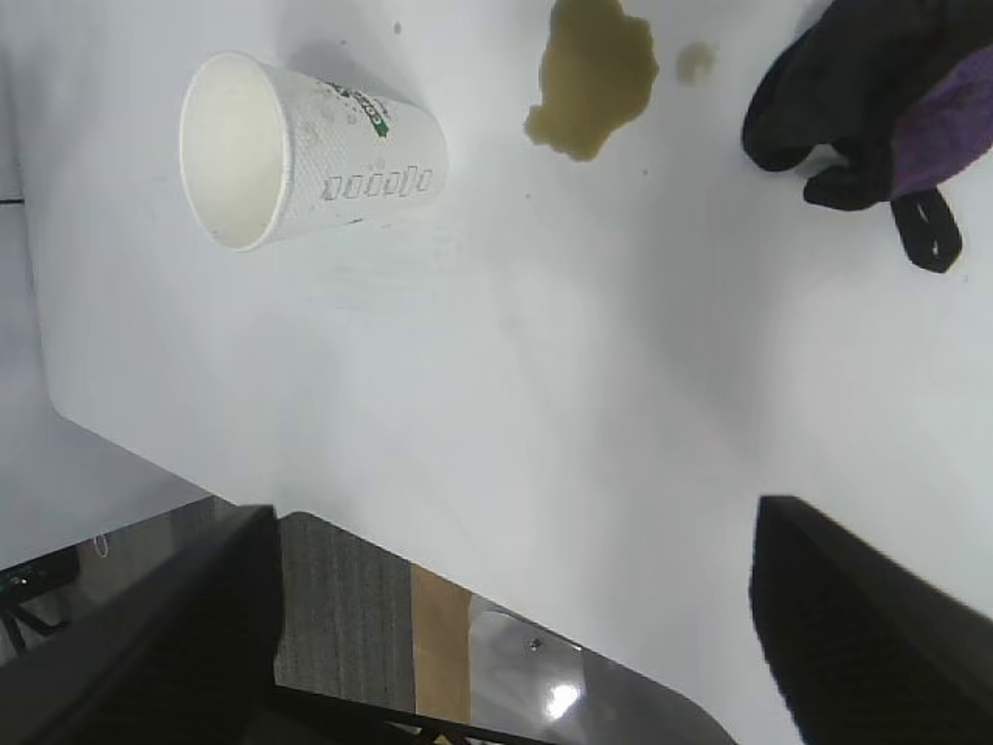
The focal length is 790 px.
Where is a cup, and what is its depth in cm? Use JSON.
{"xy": [287, 154], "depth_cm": 33.3}
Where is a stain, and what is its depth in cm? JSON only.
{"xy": [598, 70], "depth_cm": 36.6}
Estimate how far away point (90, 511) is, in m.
0.89
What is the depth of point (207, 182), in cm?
38.2
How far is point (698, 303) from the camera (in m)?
0.36
